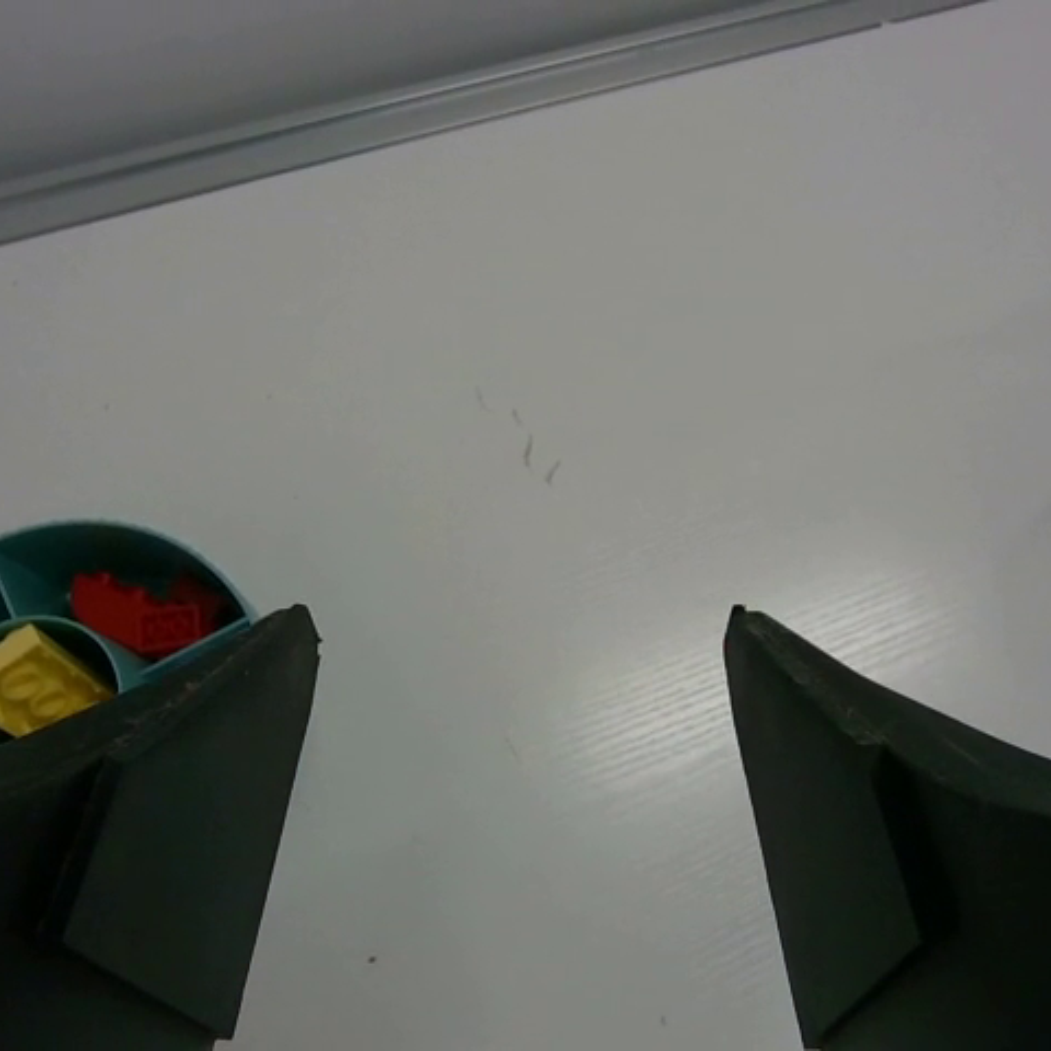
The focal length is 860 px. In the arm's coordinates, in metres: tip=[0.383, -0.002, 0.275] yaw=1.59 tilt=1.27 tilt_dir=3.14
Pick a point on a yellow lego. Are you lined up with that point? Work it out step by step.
Yellow lego: pixel (25, 684)
Where the gripper would land if lowered straight down: (503, 791)
Offset right in the image ~ -0.160 m
Offset up in the image ~ 0.021 m
Image right, in the arm's axes = (cos(yaw), sin(yaw)) = (cos(1.59), sin(1.59)) = (-0.019, 1.000)
Image up, in the arm's axes = (-sin(yaw), cos(yaw)) = (-1.000, -0.019)
Move = offset right * image right + offset up * image up = -0.160 * (-0.019, 1.000) + 0.021 * (-1.000, -0.019) = (-0.018, -0.160) m
Goal = tip + move = (0.383, -0.002) + (-0.018, -0.160) = (0.365, -0.162) m
Length of the move = sqrt((-0.018)**2 + (-0.160)**2) = 0.161 m
Lined up (within 0.02 m)? 0.161 >= 0.02, so no
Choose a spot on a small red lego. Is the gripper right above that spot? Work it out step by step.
Small red lego: pixel (125, 614)
Where the gripper would land if lowered straight down: (503, 791)
Offset right in the image ~ -0.155 m
Offset up in the image ~ 0.062 m
Image right, in the arm's axes = (cos(yaw), sin(yaw)) = (cos(1.59), sin(1.59)) = (-0.019, 1.000)
Image up, in the arm's axes = (-sin(yaw), cos(yaw)) = (-1.000, -0.019)
Move = offset right * image right + offset up * image up = -0.155 * (-0.019, 1.000) + 0.062 * (-1.000, -0.019) = (-0.059, -0.156) m
Goal = tip + move = (0.383, -0.002) + (-0.059, -0.156) = (0.324, -0.158) m
Length of the move = sqrt((-0.059)**2 + (-0.156)**2) = 0.167 m
Lined up (within 0.02 m)? 0.167 >= 0.02, so no
